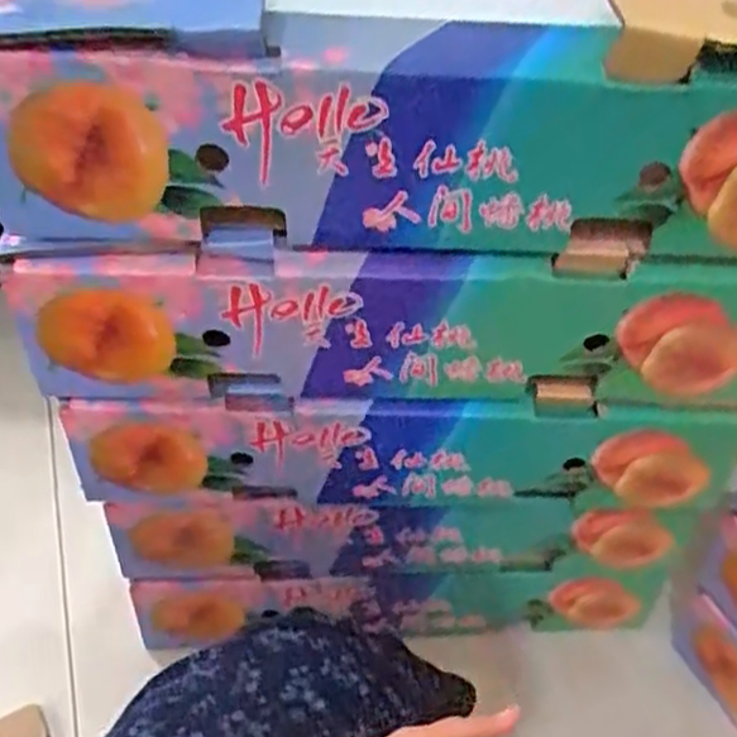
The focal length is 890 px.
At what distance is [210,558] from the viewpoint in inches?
24.18

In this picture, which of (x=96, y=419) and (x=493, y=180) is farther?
(x=96, y=419)

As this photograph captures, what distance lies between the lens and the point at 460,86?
388mm

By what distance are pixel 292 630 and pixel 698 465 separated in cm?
26.4

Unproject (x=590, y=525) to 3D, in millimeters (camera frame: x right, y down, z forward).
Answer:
(151, 106, 599)

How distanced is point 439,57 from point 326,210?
0.082m

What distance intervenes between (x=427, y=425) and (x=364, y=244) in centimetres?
12.8

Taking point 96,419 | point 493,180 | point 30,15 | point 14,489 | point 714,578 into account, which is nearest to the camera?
point 30,15

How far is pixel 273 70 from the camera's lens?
14.54 inches

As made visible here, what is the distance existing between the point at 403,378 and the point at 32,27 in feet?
0.787

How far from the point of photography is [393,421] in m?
0.504

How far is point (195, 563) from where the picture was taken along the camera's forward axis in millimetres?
616

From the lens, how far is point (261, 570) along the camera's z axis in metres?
0.628

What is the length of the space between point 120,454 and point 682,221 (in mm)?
335

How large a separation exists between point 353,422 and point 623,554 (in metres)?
0.248

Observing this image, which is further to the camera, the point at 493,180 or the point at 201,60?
the point at 493,180

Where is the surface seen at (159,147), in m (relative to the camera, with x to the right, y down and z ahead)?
(-0.089, -0.095, 0.391)

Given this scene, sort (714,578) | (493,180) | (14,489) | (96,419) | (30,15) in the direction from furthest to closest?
1. (14,489)
2. (714,578)
3. (96,419)
4. (493,180)
5. (30,15)

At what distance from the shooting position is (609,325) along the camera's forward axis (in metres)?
0.462

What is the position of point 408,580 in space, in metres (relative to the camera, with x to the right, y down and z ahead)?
(0.030, 0.154, 0.643)

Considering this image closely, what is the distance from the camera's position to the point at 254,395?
1.617 ft

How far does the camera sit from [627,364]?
0.482 metres

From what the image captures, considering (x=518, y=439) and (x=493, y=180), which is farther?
(x=518, y=439)
